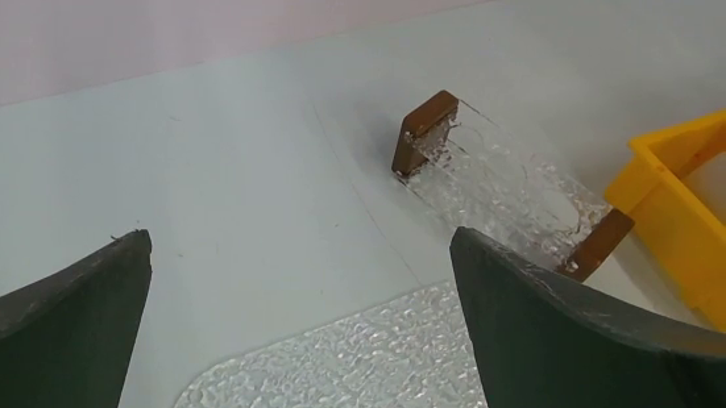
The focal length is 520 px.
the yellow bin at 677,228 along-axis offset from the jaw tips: 15 centimetres
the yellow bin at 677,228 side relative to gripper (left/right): right
